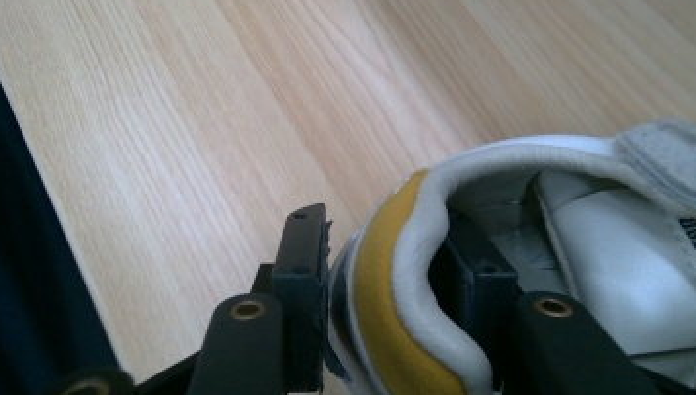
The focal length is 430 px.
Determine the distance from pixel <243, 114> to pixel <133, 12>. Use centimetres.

Around 6.4 centimetres

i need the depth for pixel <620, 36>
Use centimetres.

Around 15.2 centimetres

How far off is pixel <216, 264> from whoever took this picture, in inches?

Around 5.2 inches

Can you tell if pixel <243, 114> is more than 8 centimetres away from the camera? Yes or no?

Yes

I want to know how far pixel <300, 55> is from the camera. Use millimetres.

Around 154 millimetres

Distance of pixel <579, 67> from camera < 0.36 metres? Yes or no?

Yes

